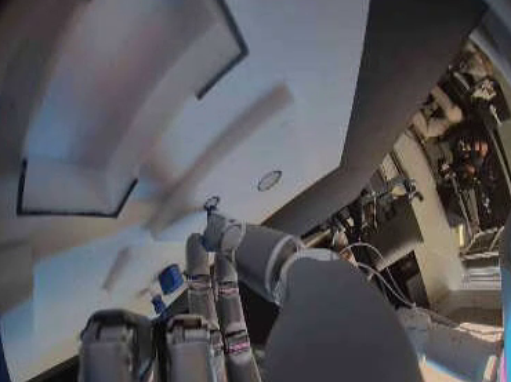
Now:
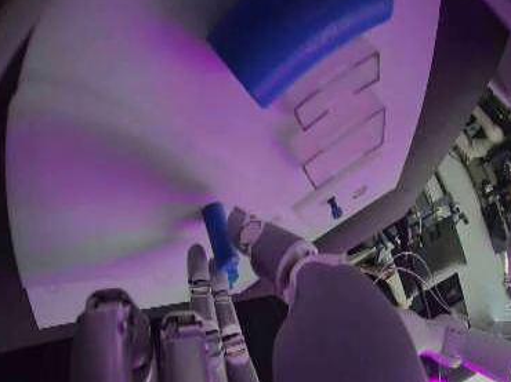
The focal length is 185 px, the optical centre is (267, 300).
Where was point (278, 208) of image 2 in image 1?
[114, 245]
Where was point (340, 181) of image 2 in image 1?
[212, 171]
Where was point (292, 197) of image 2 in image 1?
[126, 224]
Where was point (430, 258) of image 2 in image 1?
[384, 239]
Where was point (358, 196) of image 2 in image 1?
[273, 186]
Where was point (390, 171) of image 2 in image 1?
[324, 142]
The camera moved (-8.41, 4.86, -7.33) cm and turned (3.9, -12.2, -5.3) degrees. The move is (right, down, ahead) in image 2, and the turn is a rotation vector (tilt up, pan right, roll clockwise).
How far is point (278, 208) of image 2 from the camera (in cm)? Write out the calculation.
Match in image 1: (114, 245)
Lens distortion: too large to triangulate
Depth ≈ 18.6 cm
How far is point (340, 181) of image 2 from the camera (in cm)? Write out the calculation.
Match in image 1: (212, 171)
Lens distortion: too large to triangulate
Depth ≈ 17.5 cm
